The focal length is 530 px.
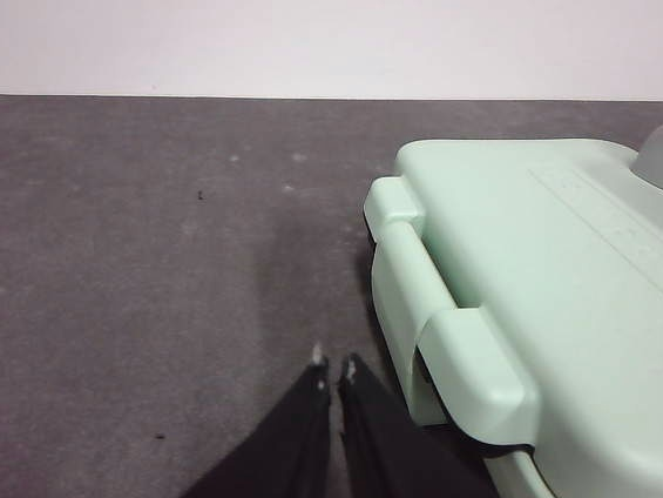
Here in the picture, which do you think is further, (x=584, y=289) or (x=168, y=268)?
(x=168, y=268)

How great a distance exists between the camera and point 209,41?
0.644m

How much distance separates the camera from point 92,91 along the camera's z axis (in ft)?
2.134

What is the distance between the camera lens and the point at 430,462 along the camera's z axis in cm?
7.7

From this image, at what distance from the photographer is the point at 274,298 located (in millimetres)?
341

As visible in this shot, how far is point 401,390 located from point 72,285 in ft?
0.707

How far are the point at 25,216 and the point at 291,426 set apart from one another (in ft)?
1.291

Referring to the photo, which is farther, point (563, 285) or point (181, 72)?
point (181, 72)

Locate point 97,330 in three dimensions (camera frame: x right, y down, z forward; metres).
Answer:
(-0.133, 0.046, 0.306)

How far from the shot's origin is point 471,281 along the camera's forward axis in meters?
0.229

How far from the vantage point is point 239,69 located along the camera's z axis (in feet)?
2.193

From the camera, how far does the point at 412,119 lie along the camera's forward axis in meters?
0.658

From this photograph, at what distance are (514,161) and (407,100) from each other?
421mm

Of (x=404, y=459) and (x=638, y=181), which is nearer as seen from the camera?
(x=404, y=459)

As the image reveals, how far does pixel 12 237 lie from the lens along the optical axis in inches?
15.03

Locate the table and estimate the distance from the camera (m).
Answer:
(129,290), 0.338 m

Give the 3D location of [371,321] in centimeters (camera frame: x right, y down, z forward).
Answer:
(2.5, 4.4, 32.8)

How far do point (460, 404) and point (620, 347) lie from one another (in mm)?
58
